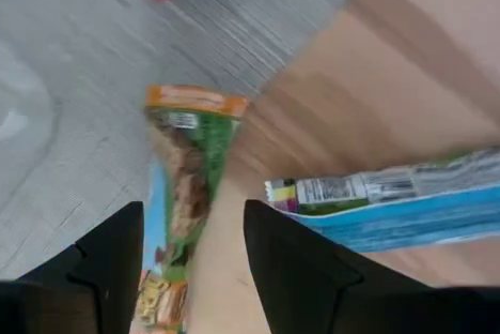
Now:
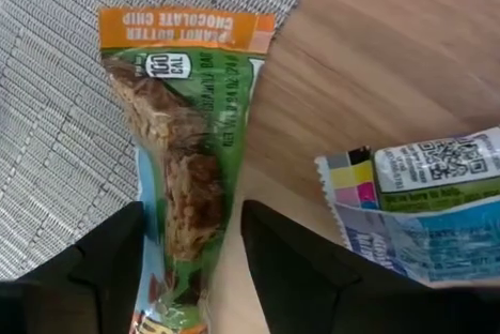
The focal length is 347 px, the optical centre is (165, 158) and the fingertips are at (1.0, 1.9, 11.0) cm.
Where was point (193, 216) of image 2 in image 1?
[190, 211]
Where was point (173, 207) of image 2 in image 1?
[178, 204]
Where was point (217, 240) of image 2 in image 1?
[202, 225]
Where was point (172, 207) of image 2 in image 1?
[177, 204]
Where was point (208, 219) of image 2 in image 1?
[198, 213]
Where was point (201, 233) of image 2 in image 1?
[193, 221]
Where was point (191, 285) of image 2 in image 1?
[184, 252]
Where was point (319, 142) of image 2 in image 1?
[268, 172]
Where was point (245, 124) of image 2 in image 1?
[225, 158]
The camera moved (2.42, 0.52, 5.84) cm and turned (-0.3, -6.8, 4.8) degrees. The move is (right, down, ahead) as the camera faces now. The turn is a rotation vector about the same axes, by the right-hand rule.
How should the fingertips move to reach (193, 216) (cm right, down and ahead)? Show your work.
Match in image 1: (190, 211)
Lens distortion: small
Corrected for the turn = (190, 211) rotated by (0.3, 6.8, -4.8) degrees = (236, 206)
Shift in x = 236 - 193 = 43 px
Pixels from centre = 236 - 165 = 71 px
Depth = (focal length * move right - pixels from centre * move ahead) / shift = (347 * 2.42 - 71 * 5.84) / 43 = (839.74 - 414.64) / 43 = 425.1 / 43 = 9.9 cm
Right of the camera = (x - centre x) * depth / focal length = (193 - 165) * 9.9 / 347 = 0.8 cm
Down from the camera = (y - centre y) * depth / focal length = (216 - 158) * 9.9 / 347 = 1.7 cm
From the fingertips = (right, down, depth) - fingertips = (0.8, 1.7, 9.9) - (1.0, 1.9, 11.0) = (-0.2, -0.2, -1.1) cm
Would closing now pinch that exact spot? yes
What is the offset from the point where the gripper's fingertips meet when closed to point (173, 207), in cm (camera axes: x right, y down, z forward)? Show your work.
Match in image 1: (178, 204)
Lens distortion: small
Corrected for the turn = (178, 204) rotated by (0.3, 6.8, -4.8) degrees = (223, 200)
Shift in x = 223 - 173 = 50 px
Pixels from centre = 223 - 165 = 58 px
Depth = (focal length * move right - pixels from centre * move ahead) / shift = (347 * 2.42 - 58 * 5.84) / 50 = (839.74 - 338.72) / 50 = 501.02 / 50 = 10.0 cm
Right of the camera = (x - centre x) * depth / focal length = (173 - 165) * 10.0 / 347 = 0.2 cm
Down from the camera = (y - centre y) * depth / focal length = (207 - 158) * 10.0 / 347 = 1.4 cm
From the fingertips = (right, down, depth) - fingertips = (0.2, 1.4, 10.0) - (1.0, 1.9, 11.0) = (-0.8, -0.5, -1.0) cm
Would closing now pinch that exact spot? yes
